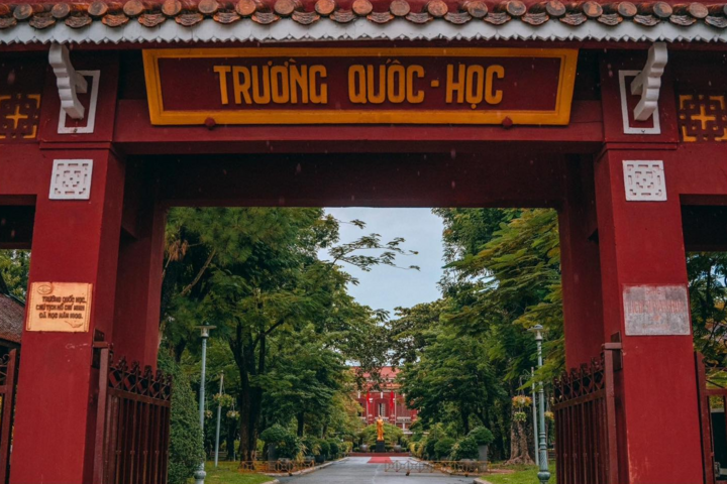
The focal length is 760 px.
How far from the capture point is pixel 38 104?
749 cm

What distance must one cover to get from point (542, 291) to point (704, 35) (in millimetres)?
12504

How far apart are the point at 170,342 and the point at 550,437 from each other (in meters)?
26.2

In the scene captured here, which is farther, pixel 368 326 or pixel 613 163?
pixel 368 326

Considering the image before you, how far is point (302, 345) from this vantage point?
116 ft

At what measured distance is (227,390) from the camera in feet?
125

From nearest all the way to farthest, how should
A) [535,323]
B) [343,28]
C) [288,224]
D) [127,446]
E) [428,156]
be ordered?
[343,28], [127,446], [428,156], [535,323], [288,224]

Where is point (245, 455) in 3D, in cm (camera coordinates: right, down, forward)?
(-477, 866, 3080)

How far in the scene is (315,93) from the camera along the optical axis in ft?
23.7

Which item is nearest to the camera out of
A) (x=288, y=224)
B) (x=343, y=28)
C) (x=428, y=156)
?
(x=343, y=28)

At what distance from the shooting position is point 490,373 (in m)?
37.4

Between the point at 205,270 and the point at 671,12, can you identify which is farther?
the point at 205,270

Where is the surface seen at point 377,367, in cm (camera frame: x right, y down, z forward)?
(105, 968, 5844)

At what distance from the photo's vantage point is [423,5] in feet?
22.0

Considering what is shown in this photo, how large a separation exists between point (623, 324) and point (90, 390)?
4.82m

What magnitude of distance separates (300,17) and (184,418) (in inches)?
519

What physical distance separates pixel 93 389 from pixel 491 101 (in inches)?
180

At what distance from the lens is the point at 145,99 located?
7.53 m

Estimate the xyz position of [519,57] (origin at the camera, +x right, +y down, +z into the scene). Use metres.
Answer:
(1.45, -1.72, 7.07)

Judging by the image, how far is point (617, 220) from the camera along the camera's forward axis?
7.08m

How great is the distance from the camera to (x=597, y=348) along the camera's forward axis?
9.21 m

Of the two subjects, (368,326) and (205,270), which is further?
(368,326)

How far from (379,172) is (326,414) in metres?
32.3
